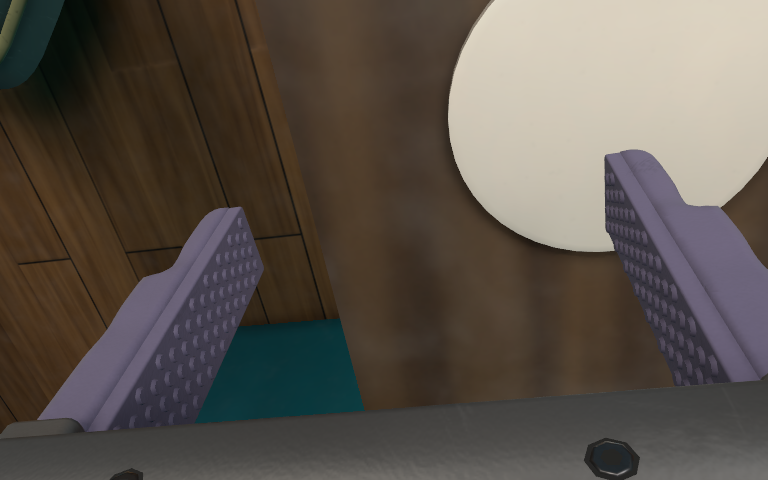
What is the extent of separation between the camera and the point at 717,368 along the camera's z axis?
8.2cm

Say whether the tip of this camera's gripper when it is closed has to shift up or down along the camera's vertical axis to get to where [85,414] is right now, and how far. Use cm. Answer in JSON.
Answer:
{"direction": "down", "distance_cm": 3.4}

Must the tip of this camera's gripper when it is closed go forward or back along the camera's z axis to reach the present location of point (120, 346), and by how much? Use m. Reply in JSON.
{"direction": "back", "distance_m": 0.043}

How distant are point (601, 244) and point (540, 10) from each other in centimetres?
8.9

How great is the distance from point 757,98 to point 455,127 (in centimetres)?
9.6

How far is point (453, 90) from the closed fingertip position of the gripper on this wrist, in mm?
68

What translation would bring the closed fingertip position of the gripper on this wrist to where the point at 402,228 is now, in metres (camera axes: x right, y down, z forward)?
(-0.002, 0.002, 0.086)

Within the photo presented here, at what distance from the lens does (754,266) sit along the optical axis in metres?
0.10

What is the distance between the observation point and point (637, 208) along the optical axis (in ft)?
0.38

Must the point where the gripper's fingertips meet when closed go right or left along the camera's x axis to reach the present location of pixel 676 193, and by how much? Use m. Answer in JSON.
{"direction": "right", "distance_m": 0.049}

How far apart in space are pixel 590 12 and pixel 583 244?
0.08 m

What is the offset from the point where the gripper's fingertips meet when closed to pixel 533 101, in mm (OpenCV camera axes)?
(40, -40, 49)

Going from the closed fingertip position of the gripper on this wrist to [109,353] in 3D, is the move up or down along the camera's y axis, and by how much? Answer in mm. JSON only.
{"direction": "down", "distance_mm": 26}

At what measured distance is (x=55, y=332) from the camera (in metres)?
1.43

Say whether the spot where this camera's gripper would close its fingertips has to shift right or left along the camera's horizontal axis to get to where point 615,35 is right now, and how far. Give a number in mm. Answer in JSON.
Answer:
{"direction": "right", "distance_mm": 63}

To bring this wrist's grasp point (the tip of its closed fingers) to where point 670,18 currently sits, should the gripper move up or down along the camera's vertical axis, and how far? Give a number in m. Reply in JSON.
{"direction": "up", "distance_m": 0.061}

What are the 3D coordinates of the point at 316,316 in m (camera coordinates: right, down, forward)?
(-0.148, 0.168, 1.328)

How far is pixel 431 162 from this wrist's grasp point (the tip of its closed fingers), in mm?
74

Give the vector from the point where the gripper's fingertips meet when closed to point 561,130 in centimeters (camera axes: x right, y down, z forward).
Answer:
(5.1, -3.1, 5.3)

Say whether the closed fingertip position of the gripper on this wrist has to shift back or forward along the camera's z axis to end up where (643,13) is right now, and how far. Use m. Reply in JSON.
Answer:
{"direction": "forward", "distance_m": 0.031}
